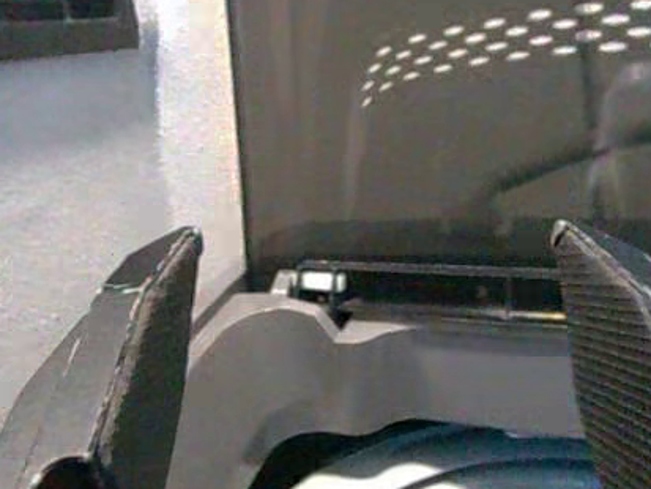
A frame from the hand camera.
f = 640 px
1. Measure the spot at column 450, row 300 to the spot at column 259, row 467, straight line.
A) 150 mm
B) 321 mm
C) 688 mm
A
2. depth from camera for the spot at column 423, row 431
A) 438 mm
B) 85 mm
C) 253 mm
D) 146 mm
A
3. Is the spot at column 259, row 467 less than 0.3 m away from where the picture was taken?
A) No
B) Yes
A
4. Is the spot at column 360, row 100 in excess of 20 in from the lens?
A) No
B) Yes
A
